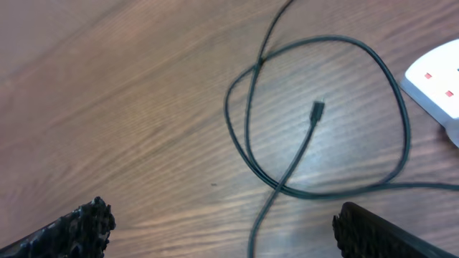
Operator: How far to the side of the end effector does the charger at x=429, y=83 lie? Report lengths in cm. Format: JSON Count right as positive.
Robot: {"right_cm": 17.9}
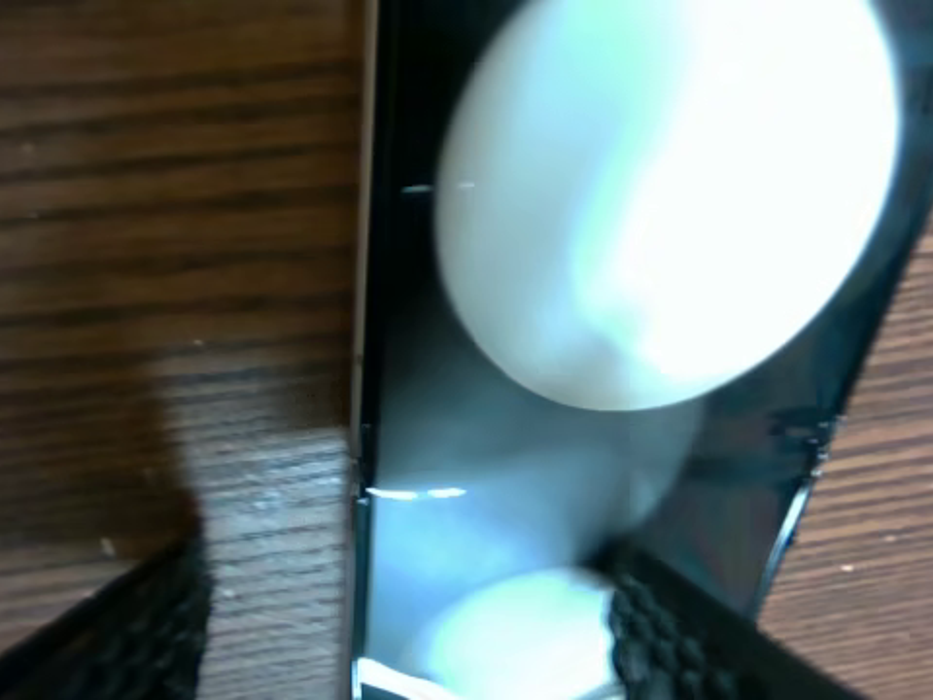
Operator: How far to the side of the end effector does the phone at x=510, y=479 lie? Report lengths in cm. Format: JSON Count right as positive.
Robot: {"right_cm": 1.5}
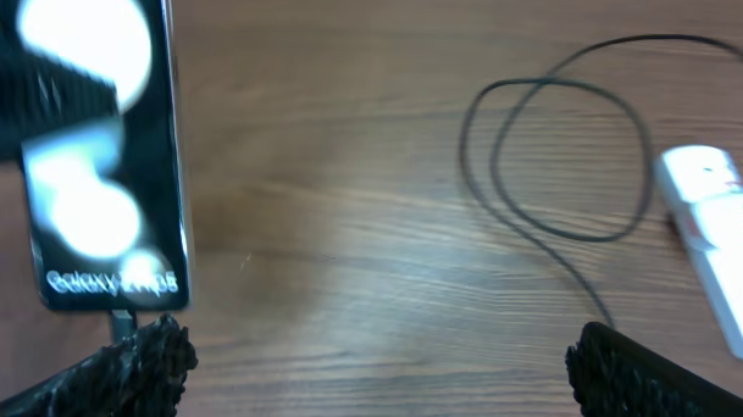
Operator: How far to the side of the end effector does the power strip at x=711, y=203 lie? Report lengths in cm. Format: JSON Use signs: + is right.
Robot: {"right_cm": 29.6}
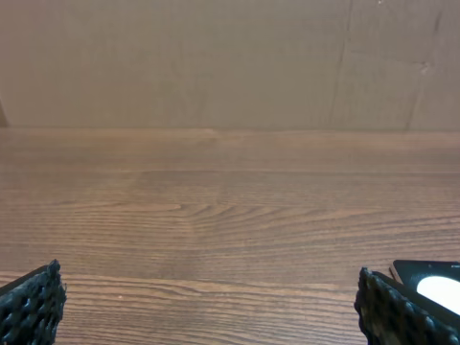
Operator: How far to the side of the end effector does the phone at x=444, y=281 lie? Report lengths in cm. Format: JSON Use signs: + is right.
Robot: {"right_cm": 21.7}
